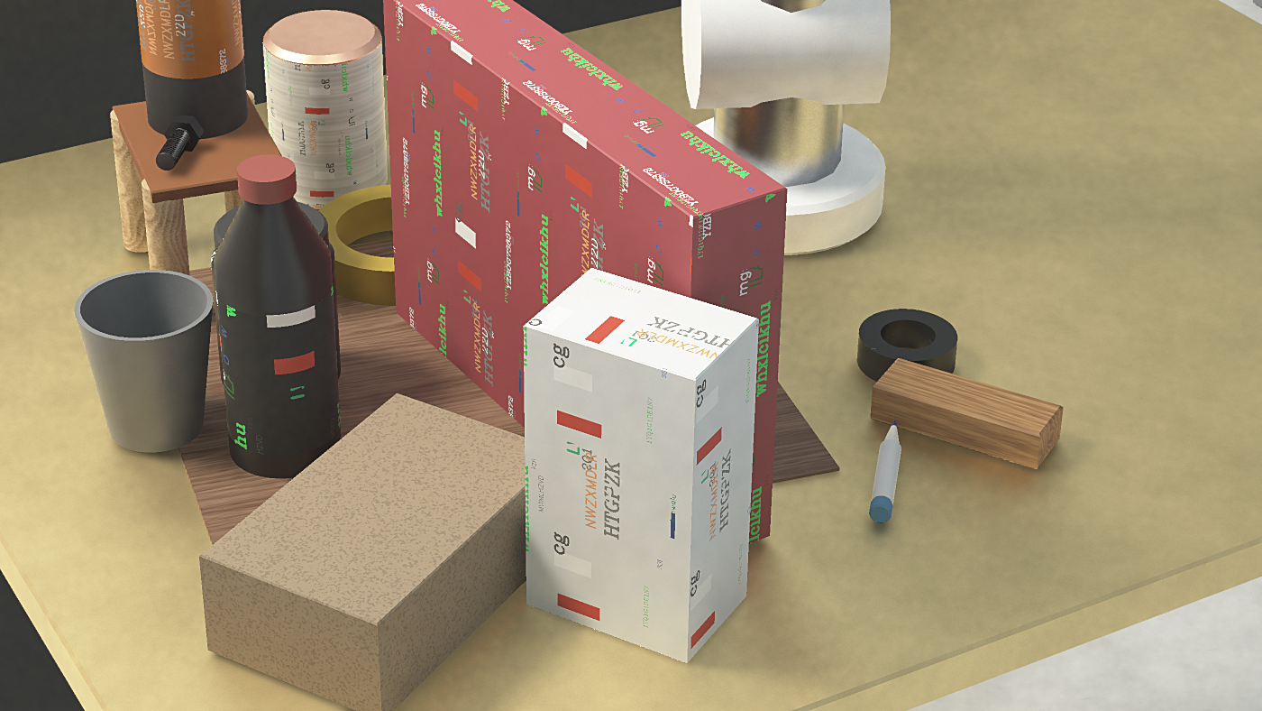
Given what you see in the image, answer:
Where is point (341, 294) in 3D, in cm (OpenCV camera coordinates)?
(-17.5, -3.7, 158.6)

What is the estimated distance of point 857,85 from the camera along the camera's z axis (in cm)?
159.9

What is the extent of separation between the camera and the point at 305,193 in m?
1.67

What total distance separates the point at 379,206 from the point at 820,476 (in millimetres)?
369

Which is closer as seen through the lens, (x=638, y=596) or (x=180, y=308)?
(x=638, y=596)

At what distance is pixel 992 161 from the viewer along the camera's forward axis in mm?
1748

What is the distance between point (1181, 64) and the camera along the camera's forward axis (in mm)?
1875

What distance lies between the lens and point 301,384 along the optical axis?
1.40 metres

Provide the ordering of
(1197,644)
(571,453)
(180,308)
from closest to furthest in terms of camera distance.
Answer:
(571,453) → (180,308) → (1197,644)

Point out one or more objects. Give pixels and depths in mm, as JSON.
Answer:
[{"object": "marker", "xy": [885, 476], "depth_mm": 1416}, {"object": "bolt", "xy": [178, 141], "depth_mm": 1528}]

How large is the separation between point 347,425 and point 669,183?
29.0 cm

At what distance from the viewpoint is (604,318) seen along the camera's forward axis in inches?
49.30

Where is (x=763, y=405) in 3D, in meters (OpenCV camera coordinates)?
(0.067, 0.025, 1.335)

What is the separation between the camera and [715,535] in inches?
50.53

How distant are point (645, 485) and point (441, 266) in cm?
29.1

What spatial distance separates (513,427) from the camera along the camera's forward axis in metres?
1.47

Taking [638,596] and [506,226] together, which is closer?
[638,596]

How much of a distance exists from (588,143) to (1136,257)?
474 mm
